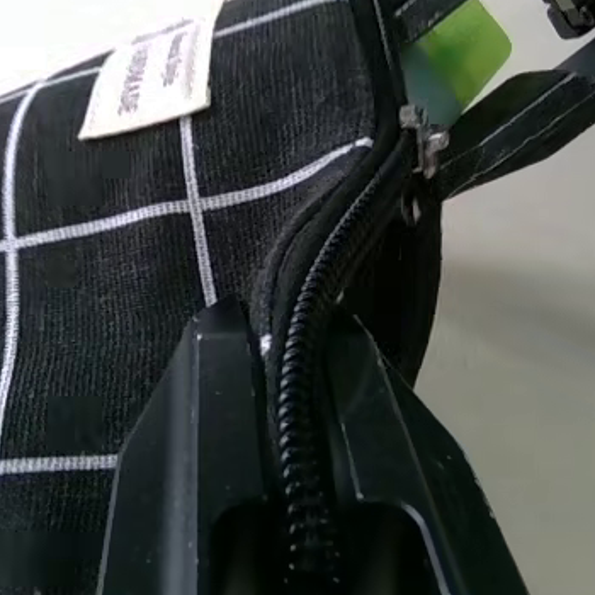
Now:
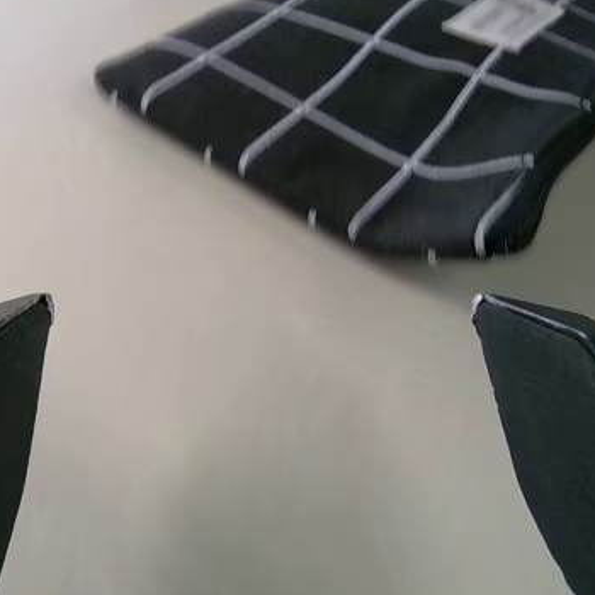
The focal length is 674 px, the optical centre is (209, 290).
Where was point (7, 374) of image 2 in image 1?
on the gripper
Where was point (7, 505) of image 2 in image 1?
on the gripper
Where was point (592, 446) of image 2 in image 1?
on the gripper
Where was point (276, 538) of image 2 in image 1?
out of view
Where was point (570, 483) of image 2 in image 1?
on the gripper
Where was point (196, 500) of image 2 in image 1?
out of view
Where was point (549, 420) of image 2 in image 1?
on the gripper
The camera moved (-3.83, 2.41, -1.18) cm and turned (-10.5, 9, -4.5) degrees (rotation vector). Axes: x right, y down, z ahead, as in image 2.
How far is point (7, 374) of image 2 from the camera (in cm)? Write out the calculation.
Same point in image 1: it moves with the camera, so can't triangulate
Depth by eye: about 8.2 cm
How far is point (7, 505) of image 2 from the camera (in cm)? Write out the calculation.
Same point in image 1: it moves with the camera, so can't triangulate
Depth by eye: about 8.0 cm
